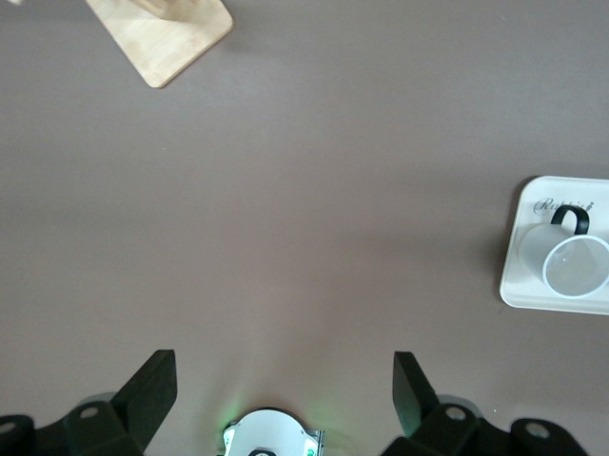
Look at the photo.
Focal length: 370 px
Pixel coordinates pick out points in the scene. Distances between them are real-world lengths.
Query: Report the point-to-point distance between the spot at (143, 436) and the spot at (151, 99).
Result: 556 mm
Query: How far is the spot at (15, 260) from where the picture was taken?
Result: 664 mm
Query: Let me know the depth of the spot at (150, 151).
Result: 592 mm
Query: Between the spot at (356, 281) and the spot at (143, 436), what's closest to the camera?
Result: The spot at (143, 436)
